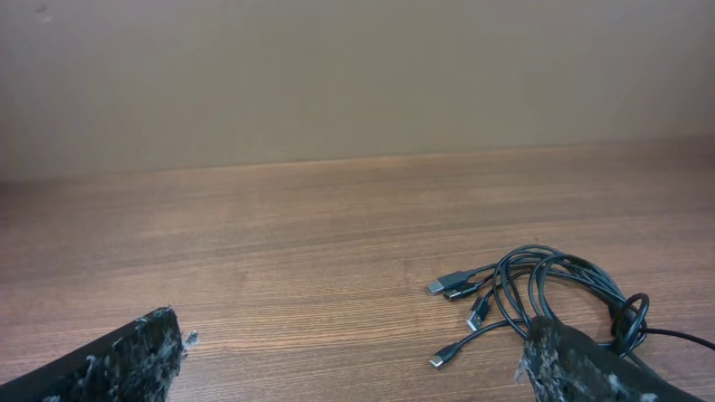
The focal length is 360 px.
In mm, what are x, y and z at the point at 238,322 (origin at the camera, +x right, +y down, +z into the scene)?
(-105, 106, 318)

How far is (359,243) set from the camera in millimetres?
412

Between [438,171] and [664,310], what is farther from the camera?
[438,171]

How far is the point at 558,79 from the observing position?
58.7 cm

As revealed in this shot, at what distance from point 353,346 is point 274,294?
98 mm

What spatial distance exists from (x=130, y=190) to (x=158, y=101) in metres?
0.144

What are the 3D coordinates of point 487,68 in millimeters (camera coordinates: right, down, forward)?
(205, -211, 570)

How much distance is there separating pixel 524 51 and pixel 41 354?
0.684 meters

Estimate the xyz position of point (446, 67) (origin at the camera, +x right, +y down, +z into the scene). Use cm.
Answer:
(13.8, -21.1, 56.5)

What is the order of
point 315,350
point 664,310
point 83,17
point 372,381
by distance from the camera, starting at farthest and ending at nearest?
1. point 83,17
2. point 664,310
3. point 315,350
4. point 372,381

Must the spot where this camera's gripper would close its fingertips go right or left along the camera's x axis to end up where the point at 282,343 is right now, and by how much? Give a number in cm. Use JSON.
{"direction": "left", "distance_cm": 6.2}

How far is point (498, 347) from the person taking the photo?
28.6 cm

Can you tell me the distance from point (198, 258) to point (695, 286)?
0.498m

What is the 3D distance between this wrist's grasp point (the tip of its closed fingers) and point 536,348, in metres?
0.046

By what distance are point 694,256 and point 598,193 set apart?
0.138 m

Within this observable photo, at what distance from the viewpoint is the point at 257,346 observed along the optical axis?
0.295 m

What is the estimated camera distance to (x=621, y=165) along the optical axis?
0.565 m

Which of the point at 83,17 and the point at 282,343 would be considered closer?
the point at 282,343

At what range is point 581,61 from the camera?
1.887 feet

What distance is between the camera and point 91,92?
54.2 cm

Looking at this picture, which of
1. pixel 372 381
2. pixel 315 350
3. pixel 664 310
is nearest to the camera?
pixel 372 381

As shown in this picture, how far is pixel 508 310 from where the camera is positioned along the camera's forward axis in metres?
0.319

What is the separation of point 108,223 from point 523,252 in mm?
504

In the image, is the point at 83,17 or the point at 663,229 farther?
the point at 83,17

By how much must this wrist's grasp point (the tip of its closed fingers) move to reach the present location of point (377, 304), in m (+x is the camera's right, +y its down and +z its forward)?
(0.018, 0.060, 0.237)

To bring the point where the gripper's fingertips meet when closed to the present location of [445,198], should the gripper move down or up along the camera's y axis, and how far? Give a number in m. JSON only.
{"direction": "up", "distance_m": 0.039}

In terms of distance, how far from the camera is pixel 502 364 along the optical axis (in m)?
0.273
